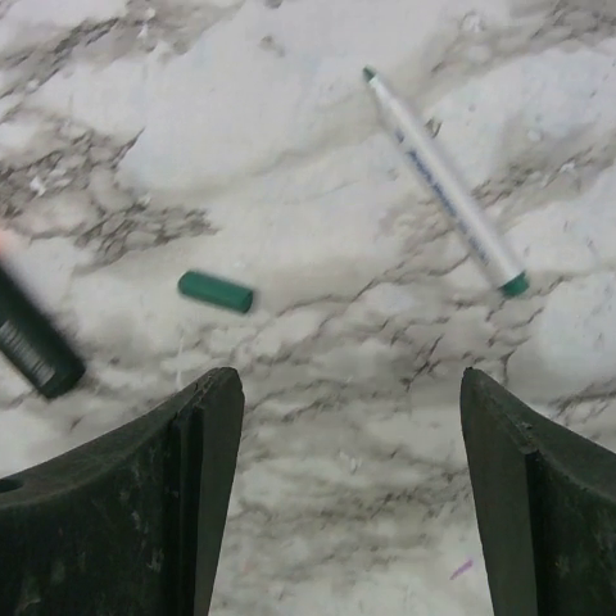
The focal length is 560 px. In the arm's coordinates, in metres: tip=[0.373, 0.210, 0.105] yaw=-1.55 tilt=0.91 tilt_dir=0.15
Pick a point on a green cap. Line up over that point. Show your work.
Green cap: at (216, 291)
Spot straight below the gripper: (392, 360)
Gap right in the picture ≈ -0.075 m
Gap up in the picture ≈ 0.031 m
Picture right, in the arm's axes = (cos(yaw), sin(yaw)) = (cos(-1.55), sin(-1.55)) = (0.021, -1.000)
Picture up, in the arm's axes = (-sin(yaw), cos(yaw)) = (1.000, 0.021)
Move = gap right × picture right + gap up × picture up = -0.075 × (0.021, -1.000) + 0.031 × (1.000, 0.021) = (0.029, 0.076) m
New position = tip + move = (0.373, 0.210) + (0.029, 0.076) = (0.402, 0.286) m
Distance to move = √(0.029² + 0.076²) = 0.081 m
Already lined up (within 0.02 m)? 0.081 ≥ 0.02, so no
